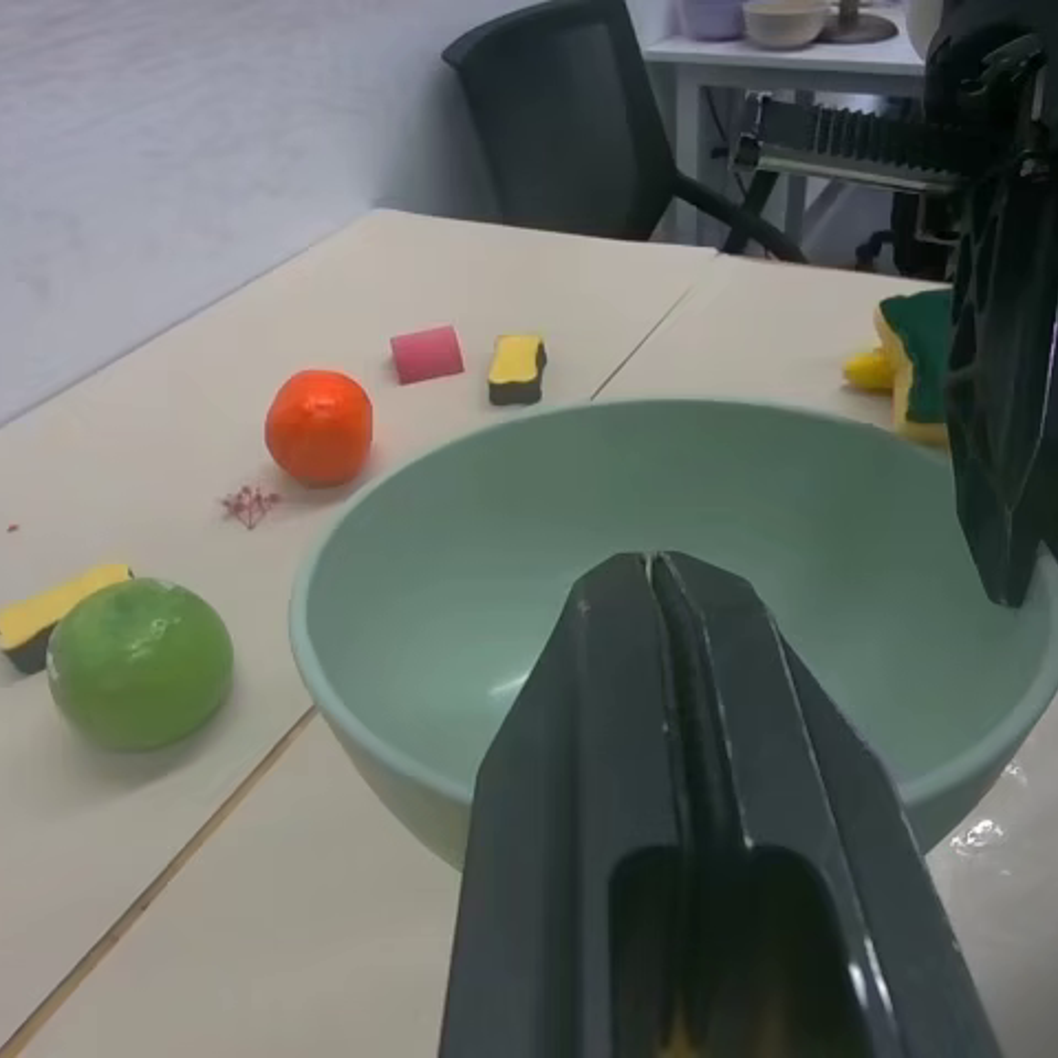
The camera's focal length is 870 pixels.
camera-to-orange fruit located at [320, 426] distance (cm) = 49
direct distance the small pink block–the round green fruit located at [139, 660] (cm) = 35
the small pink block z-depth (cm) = 63
